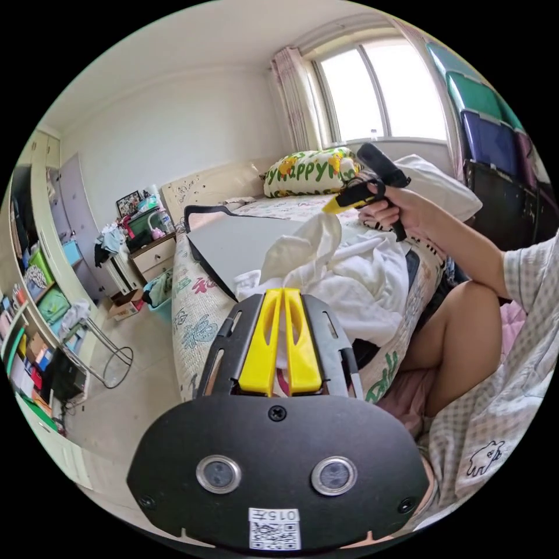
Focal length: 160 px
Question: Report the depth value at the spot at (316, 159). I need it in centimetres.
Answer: 140.1 cm.

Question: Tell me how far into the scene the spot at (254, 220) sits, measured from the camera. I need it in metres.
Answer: It's roughly 1.004 m from the lens.

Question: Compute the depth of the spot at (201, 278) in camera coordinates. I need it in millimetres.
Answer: That's 536 mm.

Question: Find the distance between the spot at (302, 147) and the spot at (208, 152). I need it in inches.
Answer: Just about 54.8 in.

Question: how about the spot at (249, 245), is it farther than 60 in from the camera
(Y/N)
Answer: N

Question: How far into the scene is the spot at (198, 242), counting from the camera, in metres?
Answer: Looks like 0.935 m.

